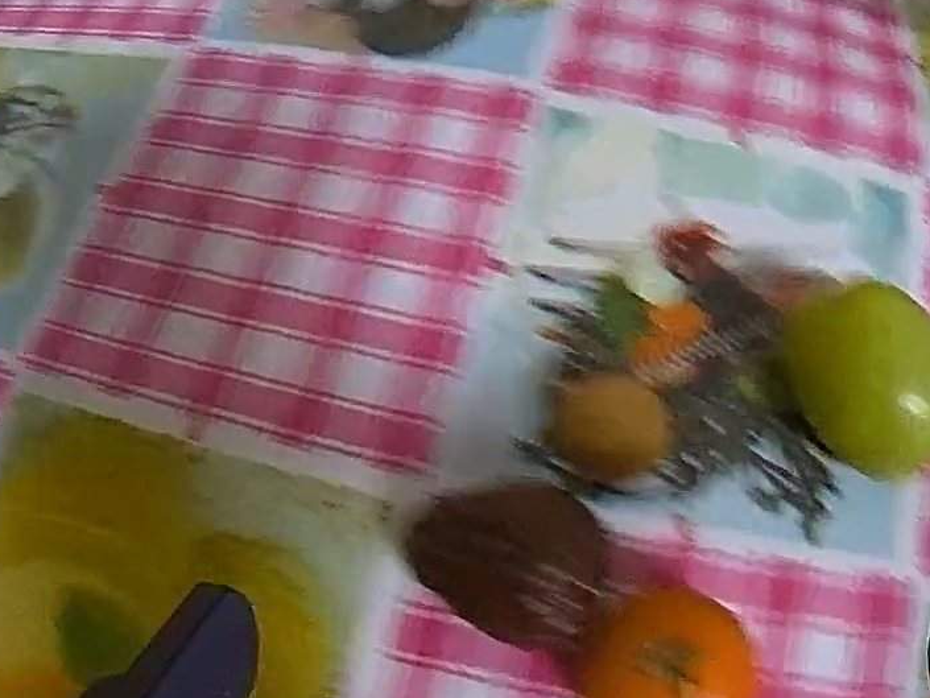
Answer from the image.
In terms of the image's left and right, which way does the orange near (669, 672) go to reach the green fruit near (873, 378)?
Answer: Right
Taking the green fruit near (873, 378) as the fixed target, in which direction, right or left, must the dark brown avocado travel within the frame?
Answer: Right
With the gripper camera view in mind, would the small tan fruit near (610, 424) be narrower than 10 millimetres?
Answer: No
Please say whether the green fruit near (873, 378) appears left or right of the small tan fruit near (610, 424) in the photo.
Answer: Right
Judging by the image, which way, down or up, should the dark brown avocado go to reach the green fruit near (873, 378)?
Answer: Up
Which direction on screen, down or up, brings the orange near (669, 672) to the small tan fruit near (610, 424)?
Answer: Up
